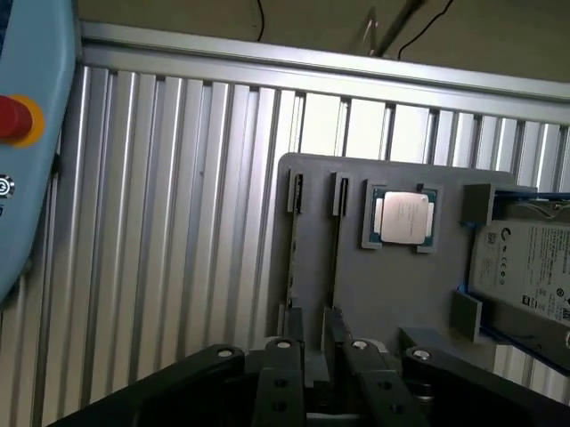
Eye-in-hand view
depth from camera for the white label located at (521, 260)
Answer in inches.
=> 9.6 inches
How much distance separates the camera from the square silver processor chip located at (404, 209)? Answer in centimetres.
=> 29.2 centimetres
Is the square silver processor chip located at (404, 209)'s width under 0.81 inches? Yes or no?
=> No
